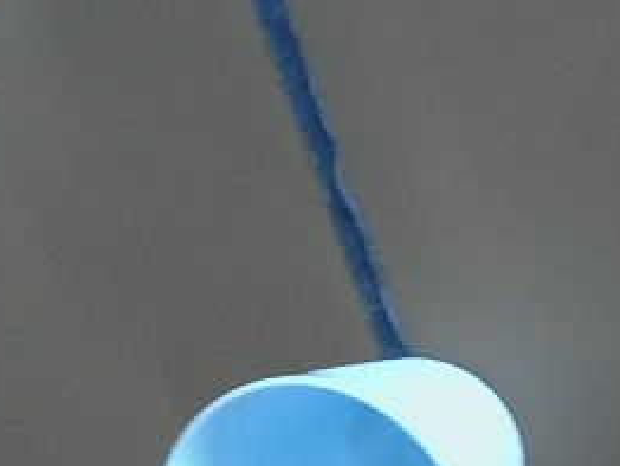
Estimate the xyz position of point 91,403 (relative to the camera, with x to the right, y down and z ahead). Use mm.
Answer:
(-71, 55, 352)

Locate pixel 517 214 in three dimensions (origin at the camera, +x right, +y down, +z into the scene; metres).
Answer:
(0.055, -0.005, 0.292)

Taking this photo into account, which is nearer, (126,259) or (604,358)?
(604,358)

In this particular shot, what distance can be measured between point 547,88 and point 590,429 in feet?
0.30

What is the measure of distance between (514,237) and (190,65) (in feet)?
0.36

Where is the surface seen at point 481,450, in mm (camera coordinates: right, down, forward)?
(40, 51, 251)

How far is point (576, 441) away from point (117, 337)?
14.6cm

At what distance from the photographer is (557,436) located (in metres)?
0.29

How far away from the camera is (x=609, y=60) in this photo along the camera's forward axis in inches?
11.04

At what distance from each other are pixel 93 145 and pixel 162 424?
90 millimetres

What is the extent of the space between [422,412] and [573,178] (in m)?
0.09

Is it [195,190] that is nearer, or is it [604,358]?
[604,358]

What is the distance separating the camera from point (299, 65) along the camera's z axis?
31.6 cm

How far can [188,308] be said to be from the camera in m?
0.34

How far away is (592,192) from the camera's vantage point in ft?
0.93

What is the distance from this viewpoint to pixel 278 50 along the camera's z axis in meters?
0.32

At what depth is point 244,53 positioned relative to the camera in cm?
32.2

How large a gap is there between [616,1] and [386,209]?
8.1cm

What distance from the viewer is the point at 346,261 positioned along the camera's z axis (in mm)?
313

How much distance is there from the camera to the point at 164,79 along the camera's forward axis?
0.33 meters
